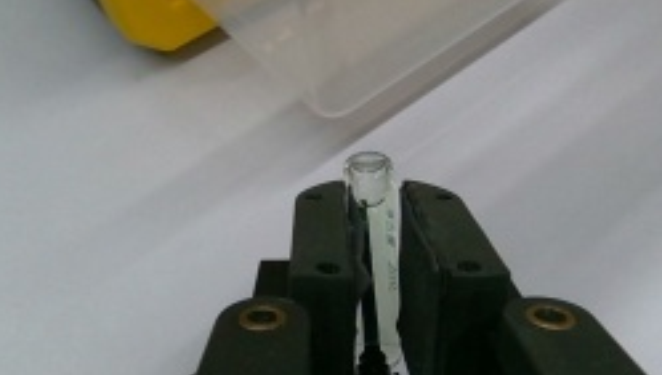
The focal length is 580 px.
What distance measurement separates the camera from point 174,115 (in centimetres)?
18.8

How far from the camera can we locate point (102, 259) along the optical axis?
15.6cm

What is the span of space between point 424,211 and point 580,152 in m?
0.09

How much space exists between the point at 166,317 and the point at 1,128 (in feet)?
0.33

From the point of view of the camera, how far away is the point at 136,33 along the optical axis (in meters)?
0.18

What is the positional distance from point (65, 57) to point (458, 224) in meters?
0.18

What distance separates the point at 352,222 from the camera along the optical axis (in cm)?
9.9

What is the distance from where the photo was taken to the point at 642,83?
0.18 m

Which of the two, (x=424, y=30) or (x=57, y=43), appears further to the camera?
(x=57, y=43)

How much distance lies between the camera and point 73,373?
0.14m

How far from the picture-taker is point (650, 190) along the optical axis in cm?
15.5

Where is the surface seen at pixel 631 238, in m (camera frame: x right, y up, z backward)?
(0.077, -0.013, -0.147)

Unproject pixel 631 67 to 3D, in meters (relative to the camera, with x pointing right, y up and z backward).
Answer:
(0.094, 0.037, -0.182)

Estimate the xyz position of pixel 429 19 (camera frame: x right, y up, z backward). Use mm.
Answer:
(26, 45, -158)

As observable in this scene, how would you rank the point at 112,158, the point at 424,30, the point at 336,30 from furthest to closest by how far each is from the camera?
the point at 112,158 → the point at 424,30 → the point at 336,30

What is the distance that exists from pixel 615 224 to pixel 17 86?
0.20m

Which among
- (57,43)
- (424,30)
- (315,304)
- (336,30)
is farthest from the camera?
(57,43)

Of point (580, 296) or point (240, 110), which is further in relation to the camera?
point (240, 110)

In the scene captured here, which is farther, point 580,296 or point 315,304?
point 580,296

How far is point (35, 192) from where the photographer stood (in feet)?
0.57

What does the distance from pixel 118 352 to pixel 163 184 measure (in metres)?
0.05

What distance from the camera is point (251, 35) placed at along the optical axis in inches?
6.20

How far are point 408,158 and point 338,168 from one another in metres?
0.02
